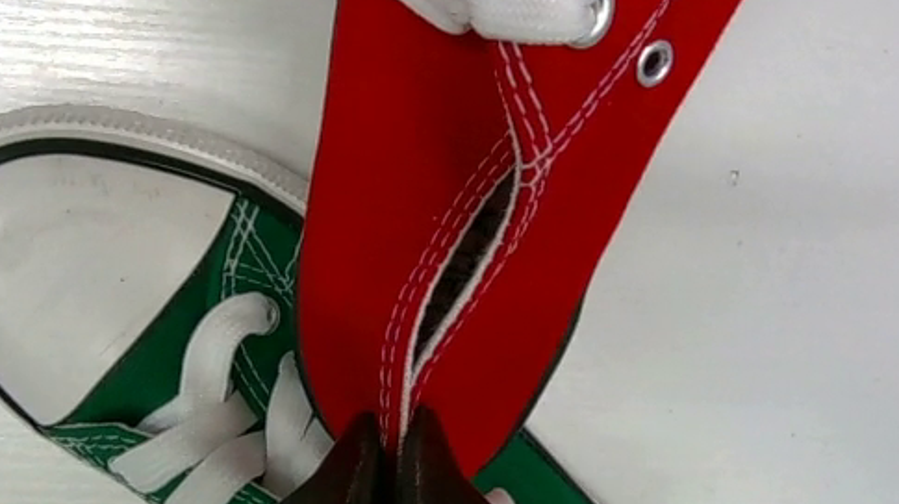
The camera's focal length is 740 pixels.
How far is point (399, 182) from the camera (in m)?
0.149
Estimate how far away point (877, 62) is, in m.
0.217
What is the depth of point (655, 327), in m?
0.232
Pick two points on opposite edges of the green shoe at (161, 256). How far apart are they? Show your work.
Actual span ≈ 8.1 cm
Endpoints: (44, 436), (234, 146)
Span in the image = √((234 − 44)² + (436 − 146)²) = 347 px
